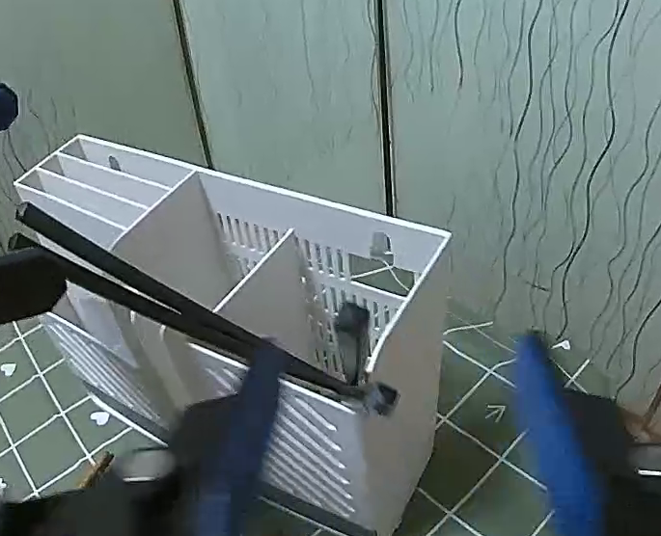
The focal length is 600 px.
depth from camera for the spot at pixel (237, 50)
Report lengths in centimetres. Maybe 90.0cm.
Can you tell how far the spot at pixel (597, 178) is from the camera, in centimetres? Close to 58.6cm.
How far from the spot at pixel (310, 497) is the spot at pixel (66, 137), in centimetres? Straight line: 81.5cm.
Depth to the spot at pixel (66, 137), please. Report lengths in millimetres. The camera is 910mm from the spot at pixel (66, 137).
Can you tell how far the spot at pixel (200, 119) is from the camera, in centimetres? Roughly 110.9cm.
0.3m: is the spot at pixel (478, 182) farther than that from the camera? yes
